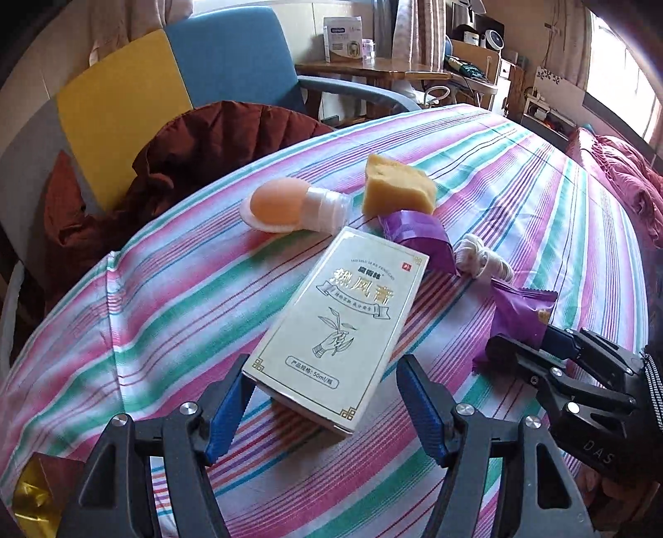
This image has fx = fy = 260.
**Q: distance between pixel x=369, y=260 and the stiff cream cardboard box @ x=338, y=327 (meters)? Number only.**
0.040

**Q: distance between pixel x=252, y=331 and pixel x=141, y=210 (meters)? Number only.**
0.428

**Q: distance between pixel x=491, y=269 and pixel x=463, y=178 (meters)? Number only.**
0.163

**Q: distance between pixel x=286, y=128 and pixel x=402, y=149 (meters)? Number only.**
0.226

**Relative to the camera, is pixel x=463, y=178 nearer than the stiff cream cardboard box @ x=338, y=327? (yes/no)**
No

